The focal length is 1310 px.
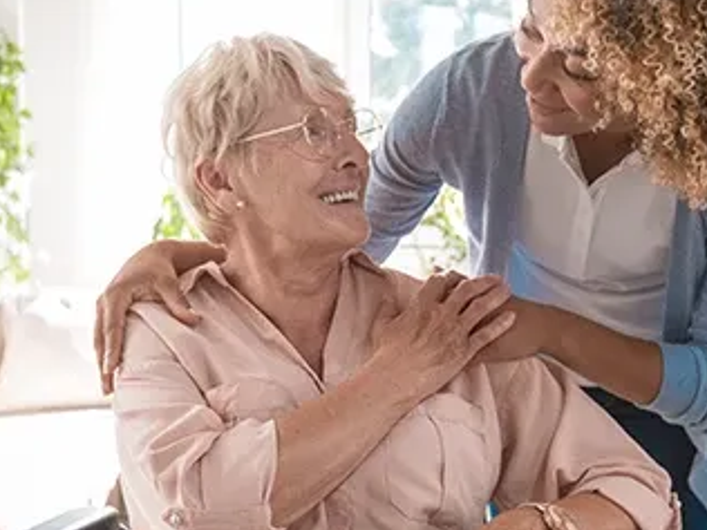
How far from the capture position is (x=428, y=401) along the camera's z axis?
1327 mm

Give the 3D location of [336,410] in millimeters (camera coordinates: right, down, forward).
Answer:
(-15, 133, 1204)

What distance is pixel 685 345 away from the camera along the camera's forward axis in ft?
4.74

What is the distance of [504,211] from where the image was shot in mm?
1545

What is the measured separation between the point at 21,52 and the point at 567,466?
4.03 m

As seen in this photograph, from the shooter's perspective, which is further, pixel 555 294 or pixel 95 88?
pixel 95 88

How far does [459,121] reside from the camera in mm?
1541

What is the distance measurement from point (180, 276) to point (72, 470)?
6.03 feet

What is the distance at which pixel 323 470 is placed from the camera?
119cm

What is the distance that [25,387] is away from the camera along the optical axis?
383 centimetres

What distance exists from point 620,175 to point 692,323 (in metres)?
0.19

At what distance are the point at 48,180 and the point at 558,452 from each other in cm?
421

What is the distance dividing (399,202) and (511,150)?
182 mm

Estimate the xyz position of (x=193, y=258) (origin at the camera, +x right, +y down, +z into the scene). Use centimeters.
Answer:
(-18, -1, 149)

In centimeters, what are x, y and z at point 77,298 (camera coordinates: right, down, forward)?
(-89, 11, 423)

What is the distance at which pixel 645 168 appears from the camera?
1.44m

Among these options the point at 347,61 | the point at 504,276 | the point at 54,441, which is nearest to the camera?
the point at 504,276

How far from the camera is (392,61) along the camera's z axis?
4876mm

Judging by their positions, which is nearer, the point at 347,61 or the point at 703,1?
the point at 703,1

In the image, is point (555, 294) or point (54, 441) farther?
point (54, 441)

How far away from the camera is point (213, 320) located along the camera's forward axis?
1.38 metres

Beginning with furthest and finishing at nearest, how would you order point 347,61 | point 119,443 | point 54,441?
point 347,61, point 54,441, point 119,443

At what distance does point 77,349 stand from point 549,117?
2.85m
